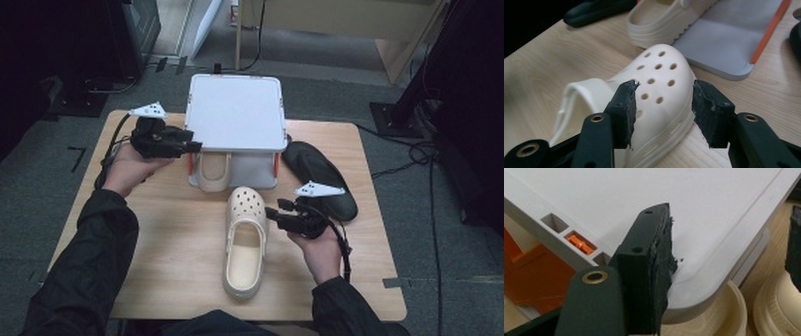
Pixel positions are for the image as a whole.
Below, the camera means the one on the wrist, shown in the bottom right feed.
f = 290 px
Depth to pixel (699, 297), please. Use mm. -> 99mm
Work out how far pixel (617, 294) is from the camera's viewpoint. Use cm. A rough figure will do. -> 7cm
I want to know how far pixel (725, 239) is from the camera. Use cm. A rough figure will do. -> 12cm
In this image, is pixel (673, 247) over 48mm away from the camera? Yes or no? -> yes
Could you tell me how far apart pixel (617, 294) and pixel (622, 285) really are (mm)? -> 7mm
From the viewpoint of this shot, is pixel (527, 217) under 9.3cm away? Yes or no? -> no
